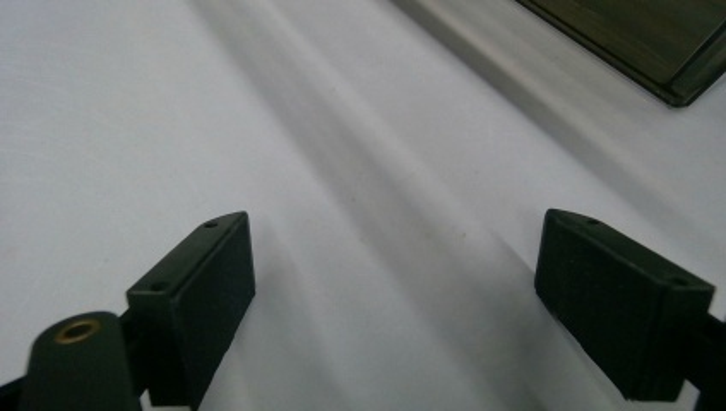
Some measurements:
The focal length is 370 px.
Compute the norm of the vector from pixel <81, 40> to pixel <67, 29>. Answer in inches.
roughly 0.4 inches
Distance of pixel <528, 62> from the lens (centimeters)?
Maybe 14.5 centimeters.
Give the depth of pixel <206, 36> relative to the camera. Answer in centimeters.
Close to 15.3 centimeters.
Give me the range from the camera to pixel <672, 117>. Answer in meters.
About 0.132 meters.
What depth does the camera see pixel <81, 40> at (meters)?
Roughly 0.151 meters from the viewpoint.
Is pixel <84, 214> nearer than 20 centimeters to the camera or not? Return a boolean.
true
